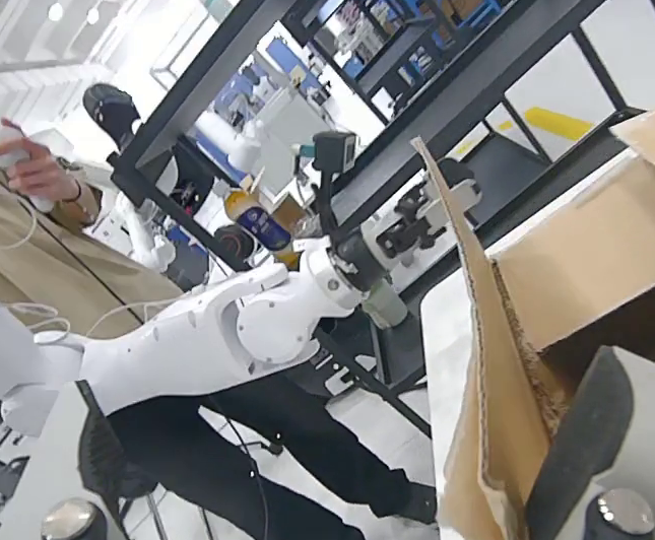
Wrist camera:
From the viewpoint of this photo, pixel x=367, y=493 is 1172 millimetres away.
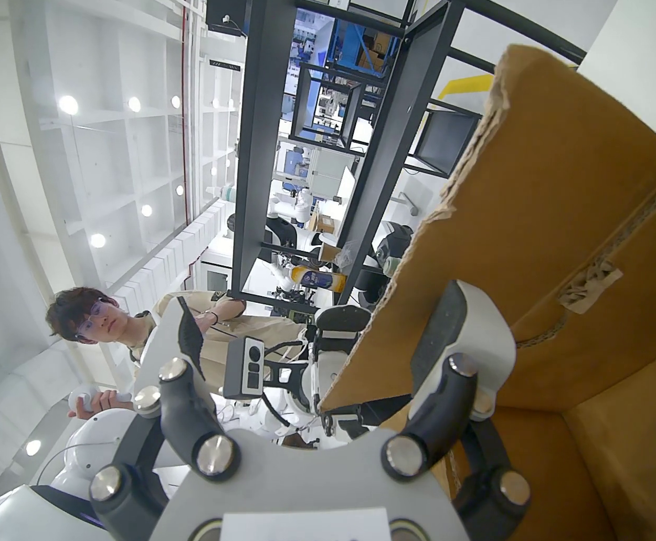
From the viewpoint of this photo, pixel x=344, y=14 is 656 millimetres away.
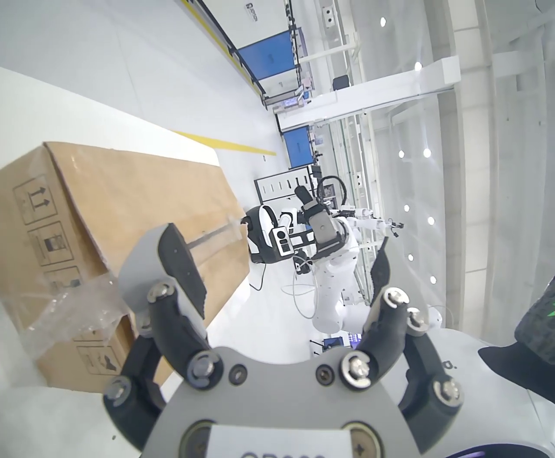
From the viewpoint of this photo, pixel x=251, y=13 is 2560 millimetres away.
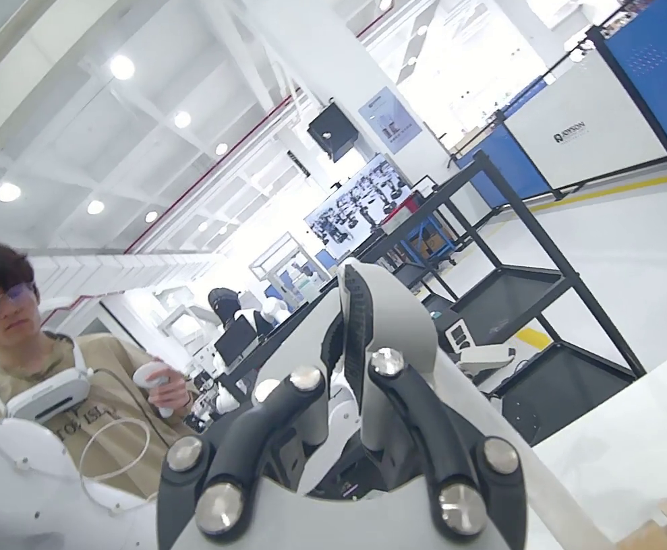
From the viewpoint of this photo, pixel x=454, y=330 is 403 millimetres away.
